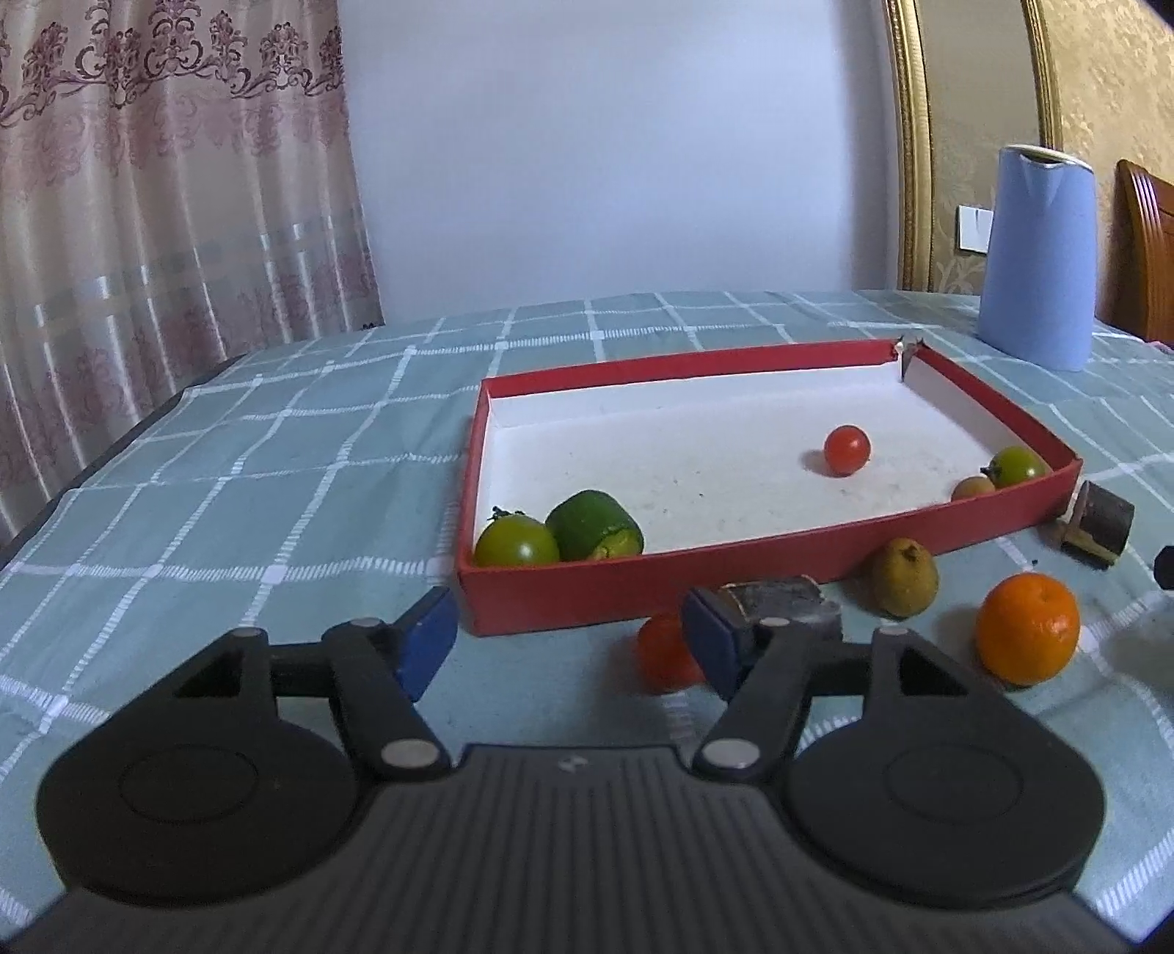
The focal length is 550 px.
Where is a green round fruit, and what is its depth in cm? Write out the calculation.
Pixel: (515, 538)
Edge pixels: (480, 536), (553, 536)
Size in the image = 553 − 480 = 73 px
True size ≈ 2.7 cm
Distance = focal length × true size / size in the image = 550 × 2.7 / 73 = 20.3 cm
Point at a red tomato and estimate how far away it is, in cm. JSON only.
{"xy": [845, 448], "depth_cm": 25.8}
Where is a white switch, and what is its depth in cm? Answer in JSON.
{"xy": [972, 220], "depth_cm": 77.6}
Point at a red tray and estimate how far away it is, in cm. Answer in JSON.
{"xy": [666, 432], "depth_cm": 32.1}
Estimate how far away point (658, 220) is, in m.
1.056
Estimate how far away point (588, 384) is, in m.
0.347
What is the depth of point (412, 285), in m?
1.241
